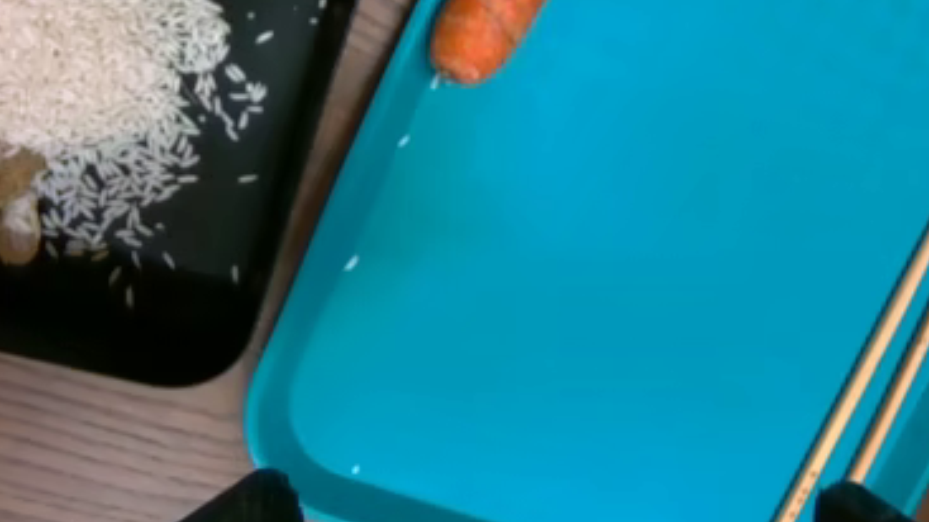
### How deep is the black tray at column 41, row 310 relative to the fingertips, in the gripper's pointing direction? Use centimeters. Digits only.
17

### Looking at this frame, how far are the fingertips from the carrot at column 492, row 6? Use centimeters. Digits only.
21

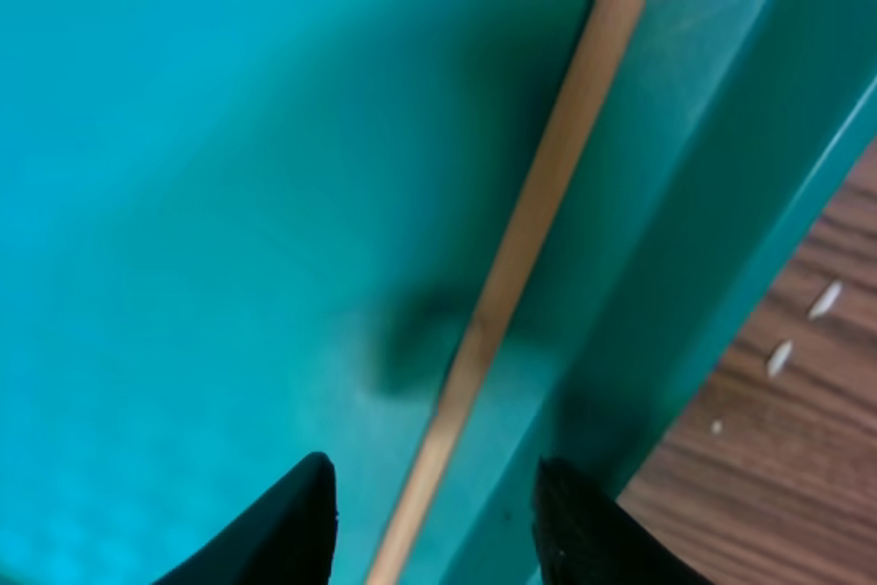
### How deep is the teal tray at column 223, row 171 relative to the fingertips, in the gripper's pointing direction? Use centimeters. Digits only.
3

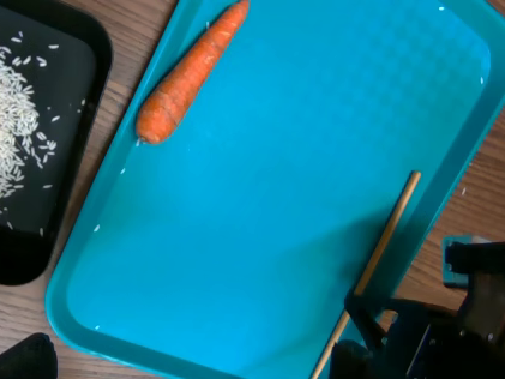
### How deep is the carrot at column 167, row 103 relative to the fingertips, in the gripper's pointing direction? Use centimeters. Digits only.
21

